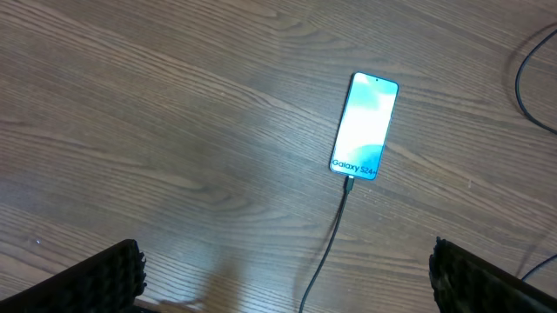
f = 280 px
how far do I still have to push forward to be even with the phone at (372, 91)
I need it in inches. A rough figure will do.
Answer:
I'd say 14in.
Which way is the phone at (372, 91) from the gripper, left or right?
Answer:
Confirmed: right.
